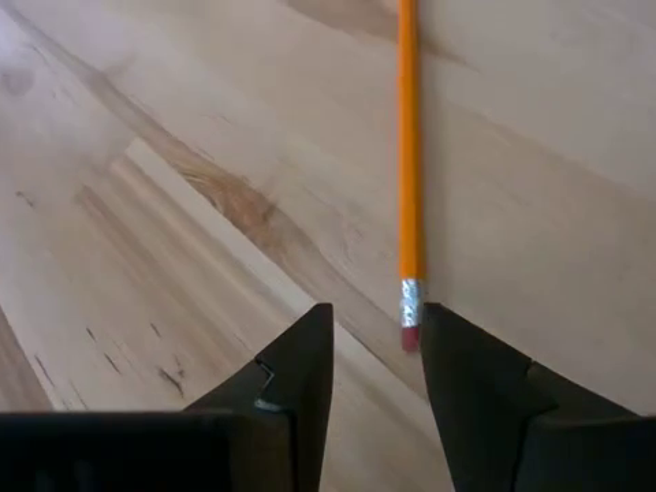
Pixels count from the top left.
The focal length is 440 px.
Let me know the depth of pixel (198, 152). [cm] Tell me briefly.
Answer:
From the viewpoint of this photo, pixel (198, 152) is 18.1 centimeters away.
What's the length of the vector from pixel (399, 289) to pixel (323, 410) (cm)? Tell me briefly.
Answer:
As the crow flies, pixel (399, 289) to pixel (323, 410) is 5.6 centimeters.
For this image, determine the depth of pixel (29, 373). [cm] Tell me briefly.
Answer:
Measured from the camera, pixel (29, 373) is 15.7 centimeters away.
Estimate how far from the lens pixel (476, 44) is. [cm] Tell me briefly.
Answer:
The depth of pixel (476, 44) is 16.5 centimeters.
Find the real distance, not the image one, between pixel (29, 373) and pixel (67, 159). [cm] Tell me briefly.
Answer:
As the crow flies, pixel (29, 373) to pixel (67, 159) is 9.7 centimeters.
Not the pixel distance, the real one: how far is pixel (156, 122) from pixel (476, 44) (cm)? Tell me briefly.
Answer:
The distance separating pixel (156, 122) and pixel (476, 44) is roughly 13.7 centimeters.
